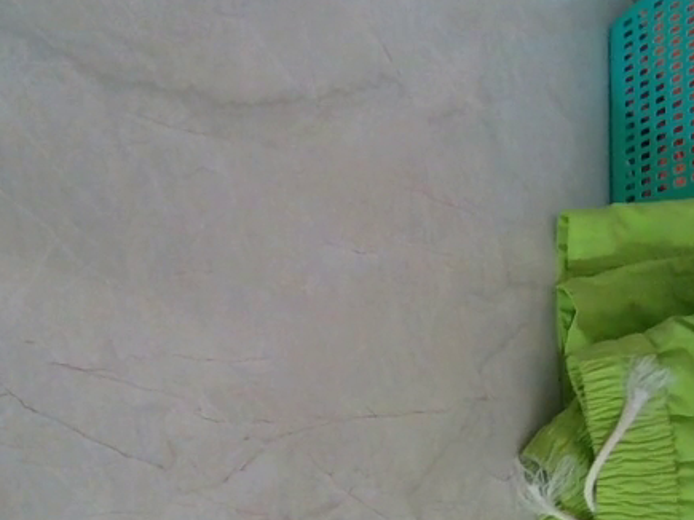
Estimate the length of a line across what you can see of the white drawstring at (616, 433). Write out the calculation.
Physical size: about 8.7 cm
Edges: (584, 491), (656, 364)
Apparent size = sqrt((656 - 584)^2 + (491 - 364)^2) = 146 px
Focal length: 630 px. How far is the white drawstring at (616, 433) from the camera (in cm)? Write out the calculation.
Distance from the camera = focal length * physical size / apparent size = 630 * 8.7 / 146 = 37.5 cm
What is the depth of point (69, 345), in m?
0.208
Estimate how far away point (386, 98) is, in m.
0.331
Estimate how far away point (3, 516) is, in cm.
19.0
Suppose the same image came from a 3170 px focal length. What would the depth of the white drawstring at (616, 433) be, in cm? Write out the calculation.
Distance from the camera = focal length * physical size / apparent size = 3170 * 8.7 / 146 = 188.9 cm
